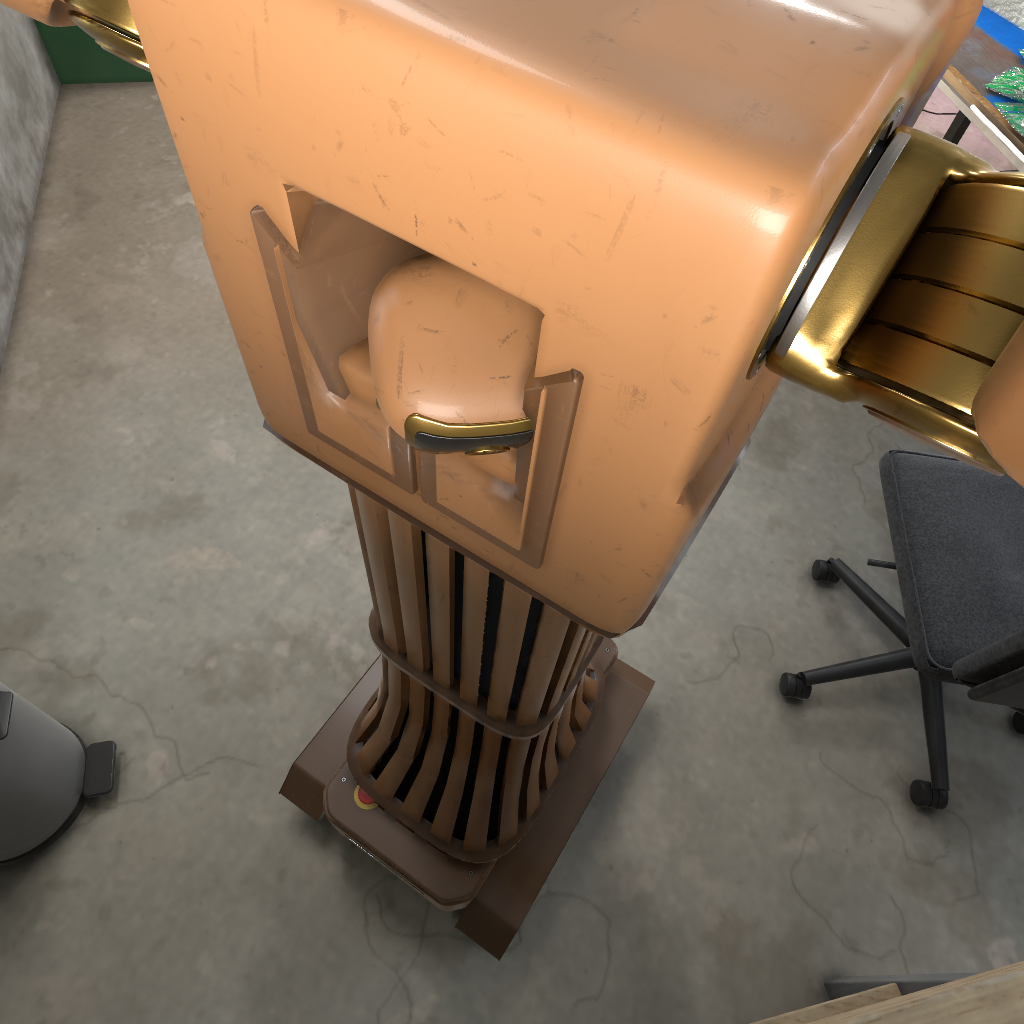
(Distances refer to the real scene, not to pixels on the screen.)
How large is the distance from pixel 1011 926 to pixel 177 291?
7.870 feet

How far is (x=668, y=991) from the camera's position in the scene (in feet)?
4.043

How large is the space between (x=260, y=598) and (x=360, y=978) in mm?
741

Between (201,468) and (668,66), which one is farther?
(201,468)

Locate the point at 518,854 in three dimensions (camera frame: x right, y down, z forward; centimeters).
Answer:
(1.1, 56.6, 121.1)

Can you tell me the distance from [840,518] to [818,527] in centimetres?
6.9

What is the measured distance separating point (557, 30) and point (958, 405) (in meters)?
0.200

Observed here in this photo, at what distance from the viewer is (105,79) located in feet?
8.423

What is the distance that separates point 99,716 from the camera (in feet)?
4.602

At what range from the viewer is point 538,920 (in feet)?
4.181

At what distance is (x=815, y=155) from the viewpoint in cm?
23.1

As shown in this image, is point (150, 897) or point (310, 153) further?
point (150, 897)

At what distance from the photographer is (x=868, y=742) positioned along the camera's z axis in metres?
1.495

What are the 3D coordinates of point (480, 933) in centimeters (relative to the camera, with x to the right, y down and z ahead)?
(-5.0, 67.5, 117.3)

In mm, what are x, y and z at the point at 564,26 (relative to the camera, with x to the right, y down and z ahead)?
(19, -173, 261)

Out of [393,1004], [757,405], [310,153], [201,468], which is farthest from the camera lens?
[201,468]

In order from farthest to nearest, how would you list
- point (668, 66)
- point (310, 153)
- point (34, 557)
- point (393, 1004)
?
1. point (34, 557)
2. point (393, 1004)
3. point (310, 153)
4. point (668, 66)

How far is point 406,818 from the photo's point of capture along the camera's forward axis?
45.06 inches

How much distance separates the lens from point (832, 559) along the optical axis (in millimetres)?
1661

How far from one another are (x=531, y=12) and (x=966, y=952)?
1.623 meters

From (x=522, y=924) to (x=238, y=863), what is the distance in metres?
0.508

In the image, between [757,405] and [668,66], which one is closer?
[668,66]

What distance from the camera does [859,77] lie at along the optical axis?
0.250m
